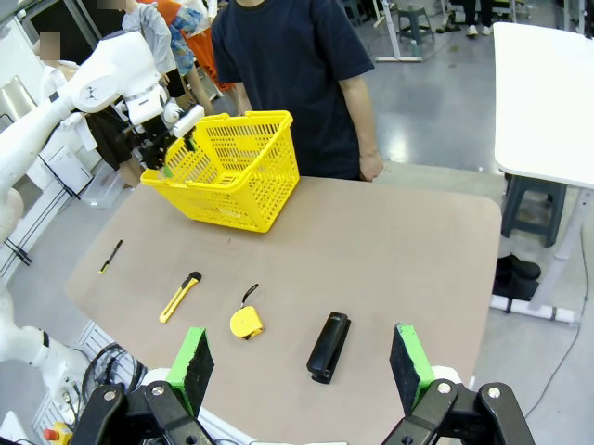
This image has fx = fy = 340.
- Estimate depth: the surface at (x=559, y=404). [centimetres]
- 93.7 cm
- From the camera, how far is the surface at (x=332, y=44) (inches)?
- 30.4 in
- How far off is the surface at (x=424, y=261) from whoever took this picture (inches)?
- 23.5 in
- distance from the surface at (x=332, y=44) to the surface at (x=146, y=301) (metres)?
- 0.812 m
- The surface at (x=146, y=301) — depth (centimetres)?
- 77.6 cm
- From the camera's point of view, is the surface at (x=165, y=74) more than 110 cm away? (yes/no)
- yes
